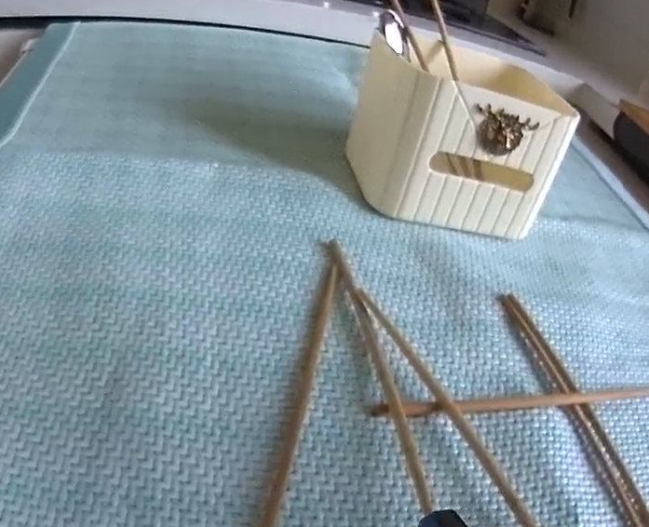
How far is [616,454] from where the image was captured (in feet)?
1.06

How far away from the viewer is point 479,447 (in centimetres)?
30.0

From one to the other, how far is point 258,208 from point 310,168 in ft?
0.29

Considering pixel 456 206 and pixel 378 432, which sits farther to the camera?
pixel 456 206

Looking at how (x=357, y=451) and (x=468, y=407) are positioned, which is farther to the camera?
(x=468, y=407)

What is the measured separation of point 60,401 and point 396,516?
0.18 metres

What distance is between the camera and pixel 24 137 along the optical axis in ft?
1.48

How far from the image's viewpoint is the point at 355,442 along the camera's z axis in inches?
11.30

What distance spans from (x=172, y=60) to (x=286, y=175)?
0.29 meters

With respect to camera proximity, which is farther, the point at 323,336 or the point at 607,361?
the point at 607,361

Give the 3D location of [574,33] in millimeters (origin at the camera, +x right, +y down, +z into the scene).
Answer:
(651, -579, 1268)

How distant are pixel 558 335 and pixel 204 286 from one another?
0.863 ft

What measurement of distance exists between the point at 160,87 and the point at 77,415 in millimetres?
429

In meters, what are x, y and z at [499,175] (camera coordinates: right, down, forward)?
(0.146, -0.074, 0.457)

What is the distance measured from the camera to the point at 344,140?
0.57m

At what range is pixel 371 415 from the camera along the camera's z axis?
305 millimetres

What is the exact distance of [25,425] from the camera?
241mm

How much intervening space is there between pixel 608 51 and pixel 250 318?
1211 mm

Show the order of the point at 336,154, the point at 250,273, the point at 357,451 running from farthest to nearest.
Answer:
the point at 336,154 → the point at 250,273 → the point at 357,451

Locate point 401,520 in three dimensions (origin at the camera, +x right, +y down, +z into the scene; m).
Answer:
(0.042, 0.120, 0.258)

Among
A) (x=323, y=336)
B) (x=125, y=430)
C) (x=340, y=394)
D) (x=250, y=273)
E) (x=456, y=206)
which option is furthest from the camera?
(x=456, y=206)

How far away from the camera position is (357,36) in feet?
2.76

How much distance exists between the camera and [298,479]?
26.1 cm
